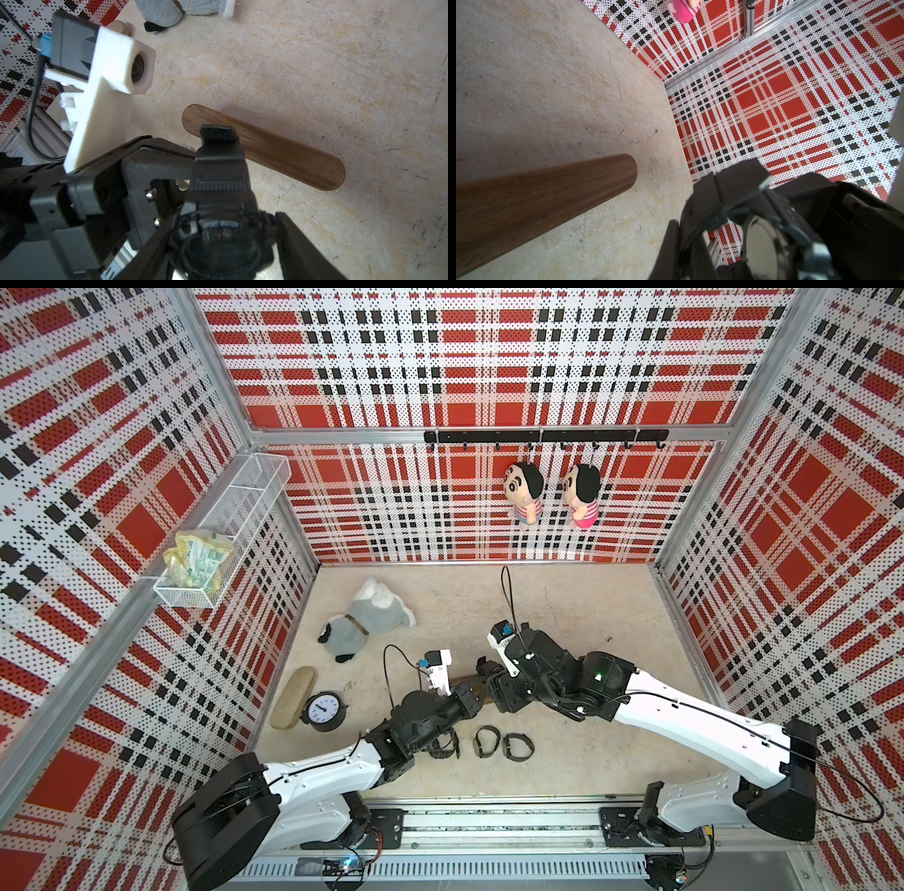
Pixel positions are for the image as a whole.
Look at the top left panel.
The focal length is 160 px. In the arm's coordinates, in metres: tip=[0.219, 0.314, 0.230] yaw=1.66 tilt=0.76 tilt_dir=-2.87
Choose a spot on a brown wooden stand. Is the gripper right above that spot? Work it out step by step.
Brown wooden stand: at (278, 150)
Where the gripper would land: (226, 226)
Offset right in the image: about 0.054 m
Offset up in the image: about 0.068 m
Image right, in the arm's axes = (cos(yaw), sin(yaw)) = (cos(1.66), sin(1.66)) = (-0.089, 0.996)
Image up, in the arm's axes = (-sin(yaw), cos(yaw)) = (-0.996, -0.089)
Move = offset right * image right + offset up * image up = 0.054 * (-0.089, 0.996) + 0.068 * (-0.996, -0.089) = (-0.073, 0.048) m
Target = tip + move = (0.219, 0.314) + (-0.073, 0.048) = (0.146, 0.362) m
Distance to move = sqrt((-0.073)^2 + 0.048^2) = 0.087 m
Lined up (within 0.02 m)? 0.087 >= 0.02, so no
